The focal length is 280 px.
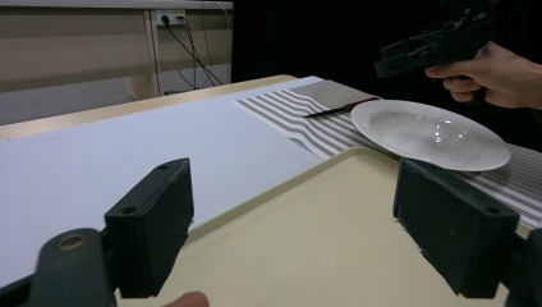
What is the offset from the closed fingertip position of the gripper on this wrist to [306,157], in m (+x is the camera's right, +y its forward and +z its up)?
(0.038, 0.268, 0.002)

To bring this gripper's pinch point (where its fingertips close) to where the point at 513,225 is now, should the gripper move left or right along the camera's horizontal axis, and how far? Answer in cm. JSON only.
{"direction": "right", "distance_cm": 4.6}

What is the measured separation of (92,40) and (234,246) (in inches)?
62.62

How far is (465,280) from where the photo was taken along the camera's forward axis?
69mm

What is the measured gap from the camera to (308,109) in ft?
1.72

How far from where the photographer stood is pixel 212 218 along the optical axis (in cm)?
25.5

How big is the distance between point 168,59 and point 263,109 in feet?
4.84

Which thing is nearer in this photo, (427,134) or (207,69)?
(427,134)

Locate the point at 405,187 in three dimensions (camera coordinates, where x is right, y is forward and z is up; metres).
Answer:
(0.046, 0.094, -0.011)

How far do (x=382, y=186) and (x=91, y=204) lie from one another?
1.052ft

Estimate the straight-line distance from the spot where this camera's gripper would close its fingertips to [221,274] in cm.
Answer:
14.6

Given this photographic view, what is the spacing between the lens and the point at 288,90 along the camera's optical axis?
1.995ft

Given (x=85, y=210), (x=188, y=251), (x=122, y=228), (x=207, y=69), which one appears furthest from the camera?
(x=207, y=69)

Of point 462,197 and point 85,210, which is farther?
point 85,210

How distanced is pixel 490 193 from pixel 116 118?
0.53 metres

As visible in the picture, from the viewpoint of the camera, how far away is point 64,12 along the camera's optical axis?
50.03 inches

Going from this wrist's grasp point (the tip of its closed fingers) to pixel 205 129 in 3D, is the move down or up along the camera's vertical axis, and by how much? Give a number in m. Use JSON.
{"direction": "up", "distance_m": 0.044}

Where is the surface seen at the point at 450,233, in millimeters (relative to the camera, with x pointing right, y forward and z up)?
(48, 74, -22)

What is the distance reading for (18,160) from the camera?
0.32 metres

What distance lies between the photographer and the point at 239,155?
37.3 cm

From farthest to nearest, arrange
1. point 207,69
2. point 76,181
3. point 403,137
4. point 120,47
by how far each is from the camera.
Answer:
point 207,69, point 120,47, point 403,137, point 76,181

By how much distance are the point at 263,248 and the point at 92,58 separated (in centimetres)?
161.0

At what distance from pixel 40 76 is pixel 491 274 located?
173.3 cm

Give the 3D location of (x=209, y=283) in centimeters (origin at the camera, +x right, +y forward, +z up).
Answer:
(-4.8, 21.2, -9.9)

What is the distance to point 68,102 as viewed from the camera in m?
1.77

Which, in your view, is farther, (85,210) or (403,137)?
(403,137)

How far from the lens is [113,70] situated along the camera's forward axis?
1536mm
